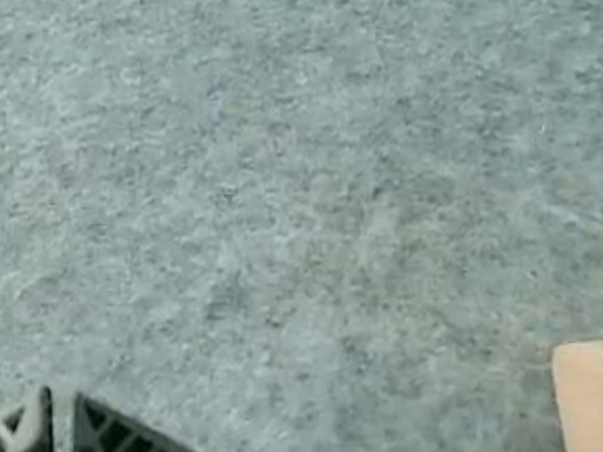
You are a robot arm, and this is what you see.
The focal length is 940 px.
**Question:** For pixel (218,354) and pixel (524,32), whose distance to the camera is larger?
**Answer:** pixel (524,32)

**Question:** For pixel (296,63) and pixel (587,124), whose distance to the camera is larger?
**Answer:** pixel (296,63)

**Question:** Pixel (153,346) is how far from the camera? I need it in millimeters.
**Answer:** 218

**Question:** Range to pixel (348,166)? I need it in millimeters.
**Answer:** 238

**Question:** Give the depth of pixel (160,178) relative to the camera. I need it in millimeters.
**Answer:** 250

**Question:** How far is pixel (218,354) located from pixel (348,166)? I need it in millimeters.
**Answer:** 59

